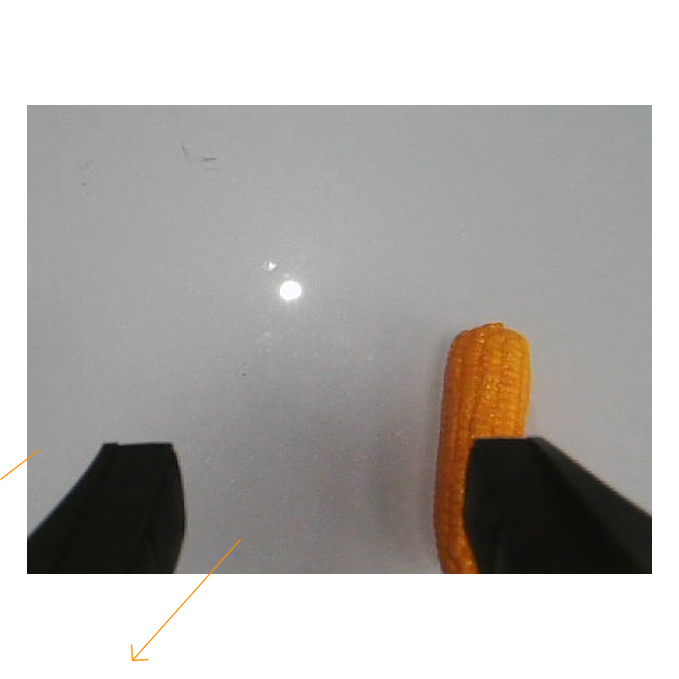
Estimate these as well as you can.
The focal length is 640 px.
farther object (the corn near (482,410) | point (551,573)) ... the corn near (482,410)
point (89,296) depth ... 42 cm
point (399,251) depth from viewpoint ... 43 cm
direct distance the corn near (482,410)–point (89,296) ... 26 cm
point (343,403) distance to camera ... 38 cm
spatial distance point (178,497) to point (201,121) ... 43 cm
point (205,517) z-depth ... 35 cm
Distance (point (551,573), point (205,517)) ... 29 cm
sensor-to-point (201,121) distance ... 49 cm
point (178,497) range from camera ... 11 cm
